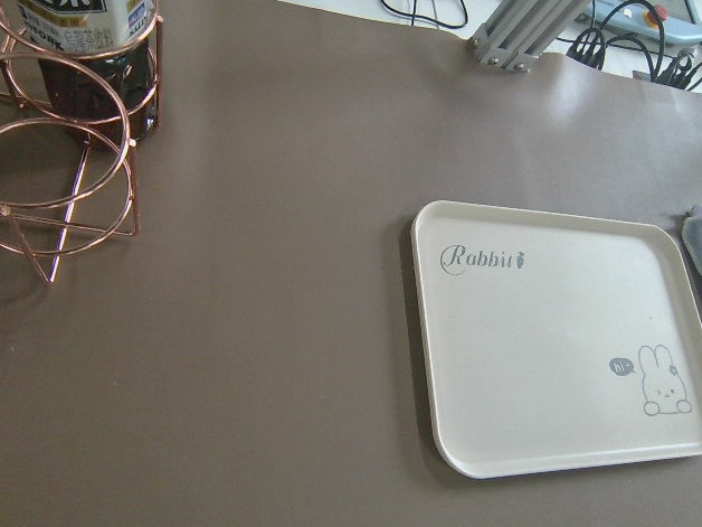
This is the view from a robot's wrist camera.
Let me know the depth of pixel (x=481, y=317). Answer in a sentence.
The depth is 0.430 m.
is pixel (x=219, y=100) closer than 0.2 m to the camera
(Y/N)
N
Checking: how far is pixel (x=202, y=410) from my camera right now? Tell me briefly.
Somewhere near 0.332 m.
